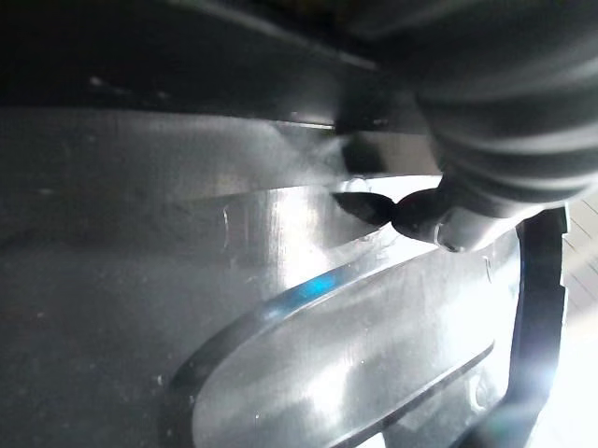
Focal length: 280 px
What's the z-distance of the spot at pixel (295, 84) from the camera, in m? The depth is 0.077 m.
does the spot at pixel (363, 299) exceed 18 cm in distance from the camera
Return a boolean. False
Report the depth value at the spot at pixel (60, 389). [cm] Depth: 7.9 cm.
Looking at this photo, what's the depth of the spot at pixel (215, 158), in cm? Looks like 9.1 cm.
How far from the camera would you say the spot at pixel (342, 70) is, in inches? Roughly 2.8 in from the viewpoint.
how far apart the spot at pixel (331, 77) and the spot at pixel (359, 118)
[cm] About 2.8 cm.
